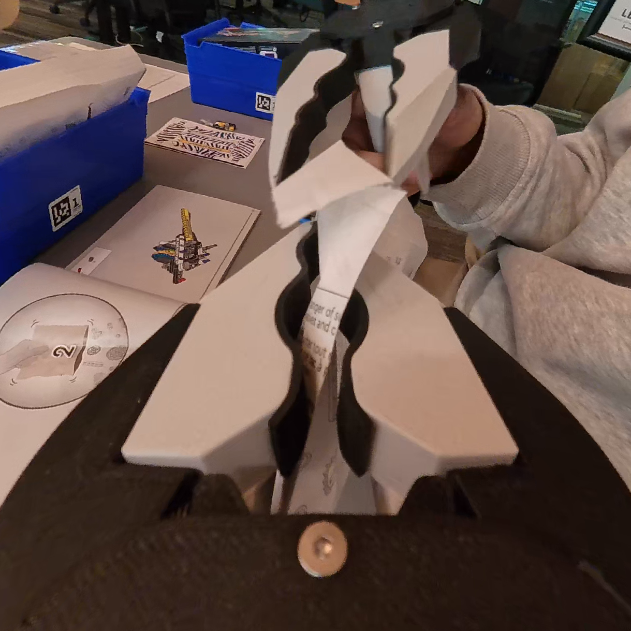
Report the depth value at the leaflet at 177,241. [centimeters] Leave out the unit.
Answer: 41.9
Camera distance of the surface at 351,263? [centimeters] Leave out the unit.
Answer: 9.6
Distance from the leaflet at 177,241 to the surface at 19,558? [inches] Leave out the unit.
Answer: 15.4
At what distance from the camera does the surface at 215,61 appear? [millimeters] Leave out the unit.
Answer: 619
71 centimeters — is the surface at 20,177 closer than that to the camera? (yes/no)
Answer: yes
